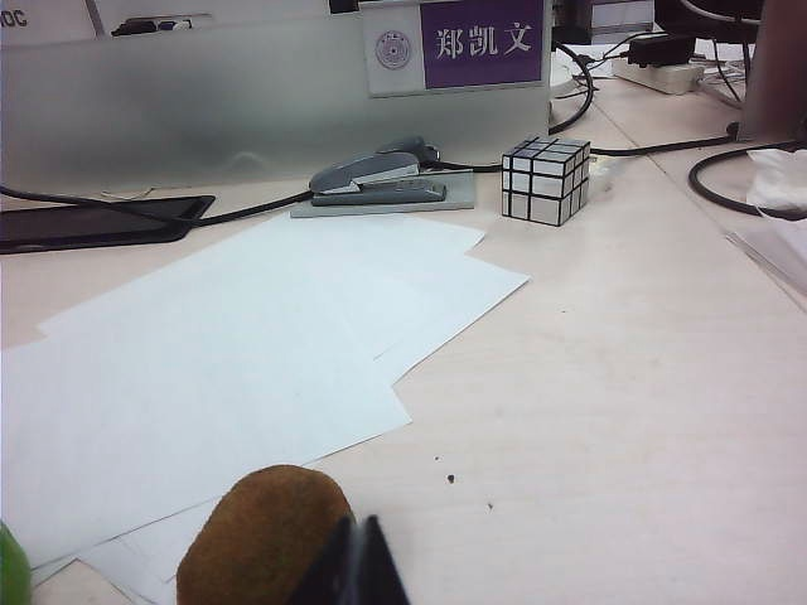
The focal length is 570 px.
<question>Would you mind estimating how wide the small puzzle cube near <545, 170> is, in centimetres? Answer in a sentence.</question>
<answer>The breadth of the small puzzle cube near <545, 170> is about 8 centimetres.</answer>
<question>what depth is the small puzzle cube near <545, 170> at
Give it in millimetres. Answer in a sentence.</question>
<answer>The small puzzle cube near <545, 170> has a depth from the camera of 477 millimetres.</answer>
